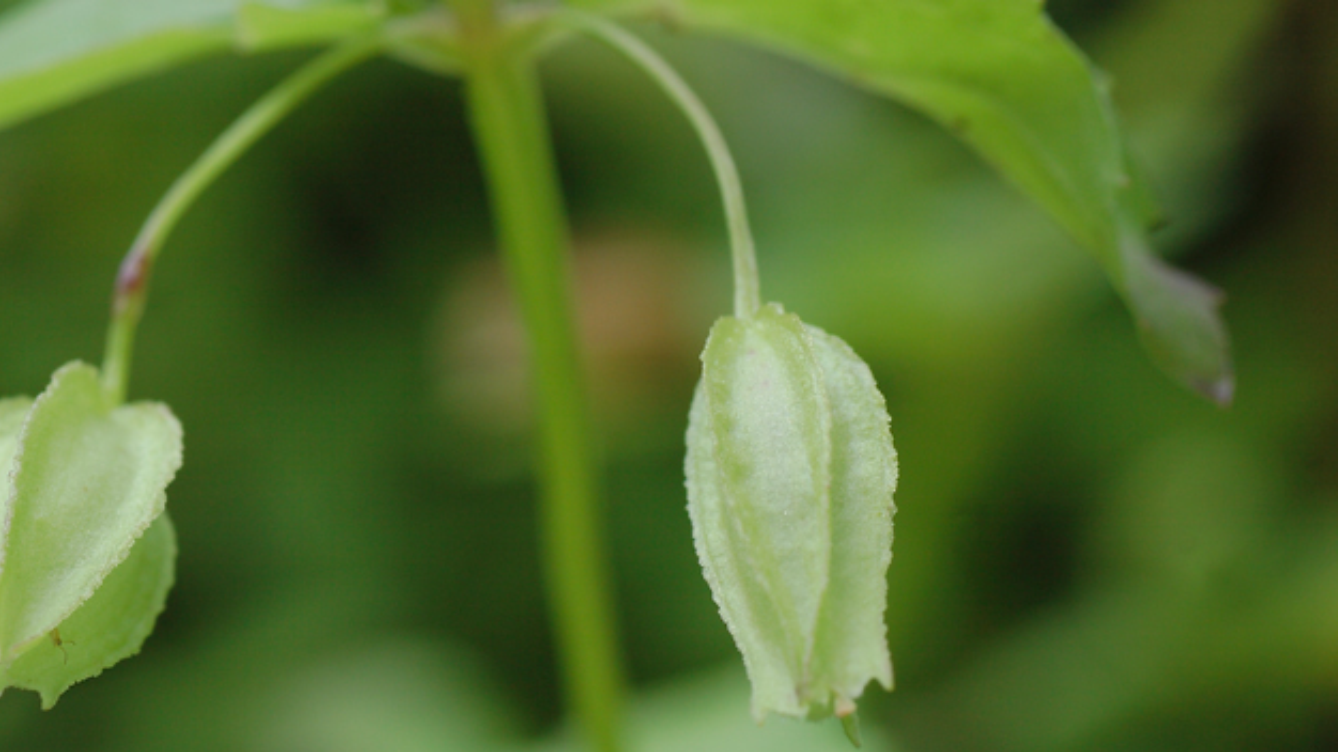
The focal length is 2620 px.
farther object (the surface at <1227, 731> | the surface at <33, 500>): The surface at <1227, 731>.
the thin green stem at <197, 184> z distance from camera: 10 cm.
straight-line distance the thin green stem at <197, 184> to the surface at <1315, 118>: 10 cm.
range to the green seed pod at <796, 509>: 9 cm.
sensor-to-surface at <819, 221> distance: 17 cm.
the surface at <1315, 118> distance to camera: 17 cm.
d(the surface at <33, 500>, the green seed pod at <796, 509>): 3 cm.
